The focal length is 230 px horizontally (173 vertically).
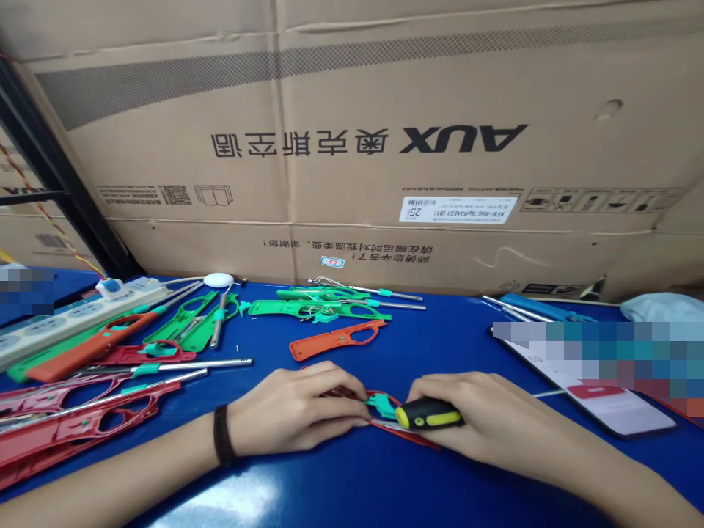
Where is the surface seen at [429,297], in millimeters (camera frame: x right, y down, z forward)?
(139, 84, 465)

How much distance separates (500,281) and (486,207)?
195 millimetres

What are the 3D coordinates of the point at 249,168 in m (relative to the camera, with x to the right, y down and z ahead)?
(-0.148, -0.181, 0.320)

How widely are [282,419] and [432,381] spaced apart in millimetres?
131

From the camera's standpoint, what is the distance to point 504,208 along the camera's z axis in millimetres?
360

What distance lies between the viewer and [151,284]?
0.383 metres

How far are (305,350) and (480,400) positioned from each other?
0.651ft

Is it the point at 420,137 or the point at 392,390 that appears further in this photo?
the point at 420,137

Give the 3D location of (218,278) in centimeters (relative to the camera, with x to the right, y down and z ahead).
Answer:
(-27.2, 3.9, 44.2)

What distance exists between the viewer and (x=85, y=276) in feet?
1.452

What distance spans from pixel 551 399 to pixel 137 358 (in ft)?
1.598

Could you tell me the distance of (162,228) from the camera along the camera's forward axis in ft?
1.279

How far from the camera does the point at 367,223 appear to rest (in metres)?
0.374

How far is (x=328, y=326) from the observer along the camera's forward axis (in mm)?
357

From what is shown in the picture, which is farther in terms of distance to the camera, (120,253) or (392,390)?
(120,253)

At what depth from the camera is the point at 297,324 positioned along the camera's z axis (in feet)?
1.158

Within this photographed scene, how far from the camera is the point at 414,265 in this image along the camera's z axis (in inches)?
17.12

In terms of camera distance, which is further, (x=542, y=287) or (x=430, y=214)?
(x=542, y=287)

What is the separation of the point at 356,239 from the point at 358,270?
0.086 meters

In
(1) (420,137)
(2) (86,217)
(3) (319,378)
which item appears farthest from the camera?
(2) (86,217)

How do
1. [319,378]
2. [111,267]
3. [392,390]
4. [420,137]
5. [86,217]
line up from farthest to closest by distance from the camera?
[111,267] → [86,217] → [420,137] → [392,390] → [319,378]

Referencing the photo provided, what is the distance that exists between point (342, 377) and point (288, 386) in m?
0.050

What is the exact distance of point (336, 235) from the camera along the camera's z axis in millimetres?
394
